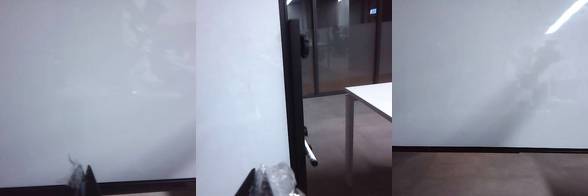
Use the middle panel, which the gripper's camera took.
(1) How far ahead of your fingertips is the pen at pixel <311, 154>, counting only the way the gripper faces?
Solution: Roughly 24.9 cm.
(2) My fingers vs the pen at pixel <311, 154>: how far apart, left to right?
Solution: It comes to 8.6 cm right.
